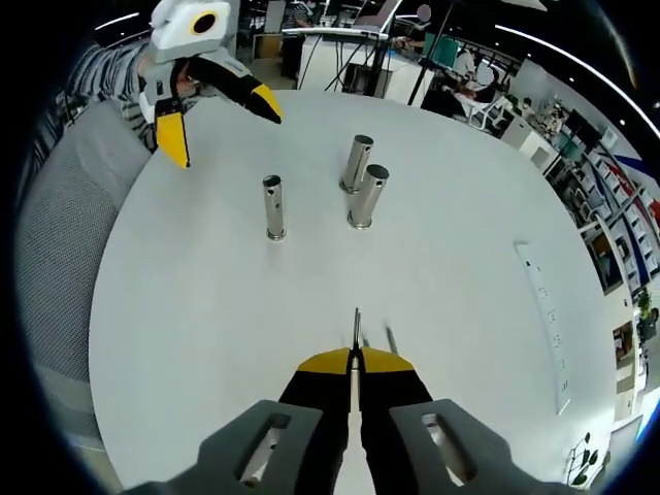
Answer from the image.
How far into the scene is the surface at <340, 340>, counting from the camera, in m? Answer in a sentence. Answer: The estimated depth of the surface at <340, 340> from the camera is 0.161 meters.
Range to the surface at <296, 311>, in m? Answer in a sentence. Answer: The depth of the surface at <296, 311> is 0.166 meters.
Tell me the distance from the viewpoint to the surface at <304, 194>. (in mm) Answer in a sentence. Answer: From the lens, the surface at <304, 194> is about 230 millimeters away.
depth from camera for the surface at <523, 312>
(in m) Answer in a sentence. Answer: The surface at <523, 312> sits 0.207 meters from the camera.
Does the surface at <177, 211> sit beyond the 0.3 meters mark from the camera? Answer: No.
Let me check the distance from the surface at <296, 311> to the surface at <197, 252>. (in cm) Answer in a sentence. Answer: The distance separating the surface at <296, 311> and the surface at <197, 252> is roughly 11.0 centimeters.
